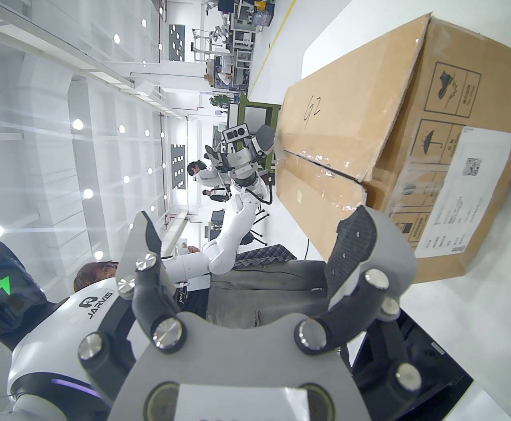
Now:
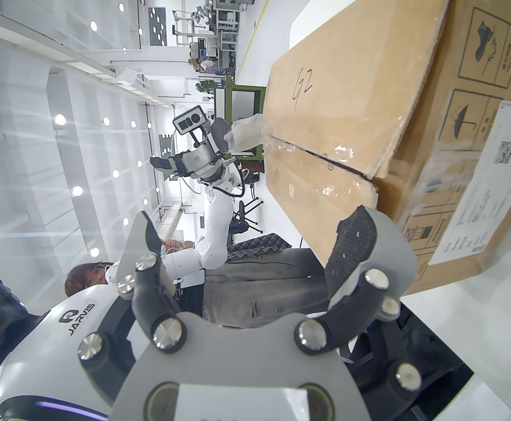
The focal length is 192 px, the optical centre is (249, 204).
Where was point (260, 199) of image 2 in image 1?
[266, 212]
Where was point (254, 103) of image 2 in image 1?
[265, 119]
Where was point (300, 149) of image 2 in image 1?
[308, 161]
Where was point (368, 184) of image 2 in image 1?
[359, 187]
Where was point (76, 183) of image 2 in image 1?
[87, 186]
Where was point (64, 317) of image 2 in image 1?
[83, 302]
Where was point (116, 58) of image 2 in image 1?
[136, 70]
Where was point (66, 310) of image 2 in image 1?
[85, 297]
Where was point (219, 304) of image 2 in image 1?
[222, 309]
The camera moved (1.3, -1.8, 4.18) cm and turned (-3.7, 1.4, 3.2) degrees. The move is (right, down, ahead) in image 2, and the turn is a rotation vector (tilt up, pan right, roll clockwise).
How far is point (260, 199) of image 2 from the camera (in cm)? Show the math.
Match in image 1: (266, 212)
Lens distortion: small
Without the rotation = (266, 212) rotated by (3.7, -1.4, -3.2) degrees = (261, 199)
Parallax in x = 261 - 260 = 1 px, too small to triangulate
Depth by eye ≈ 373.2 cm
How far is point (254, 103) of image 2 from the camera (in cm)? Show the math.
Match in image 1: (265, 119)
Lens distortion: small
Without the rotation = (265, 119) rotated by (3.7, -1.4, -3.2) degrees = (255, 103)
Parallax in x = 255 - 254 = 1 px, too small to triangulate
Depth by eye ≈ 185.5 cm
